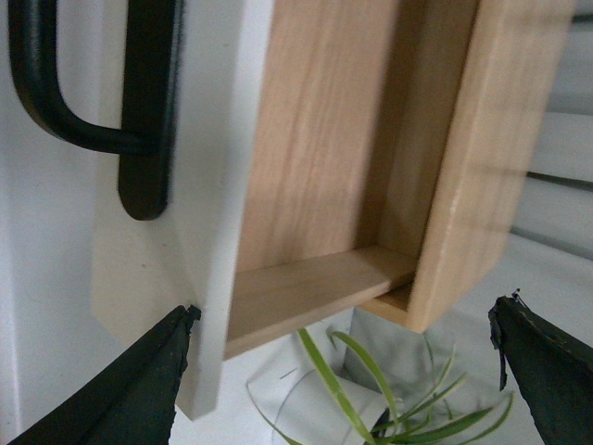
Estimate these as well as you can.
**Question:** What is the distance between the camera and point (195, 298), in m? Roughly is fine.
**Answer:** 0.10 m

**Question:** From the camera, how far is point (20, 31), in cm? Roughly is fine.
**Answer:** 7 cm

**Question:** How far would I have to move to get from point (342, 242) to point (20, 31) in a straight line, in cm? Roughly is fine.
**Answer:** 23 cm

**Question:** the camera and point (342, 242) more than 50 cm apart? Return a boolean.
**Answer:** false

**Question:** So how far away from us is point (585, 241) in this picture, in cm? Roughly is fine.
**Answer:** 40 cm

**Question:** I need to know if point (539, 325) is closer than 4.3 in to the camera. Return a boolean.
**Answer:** true

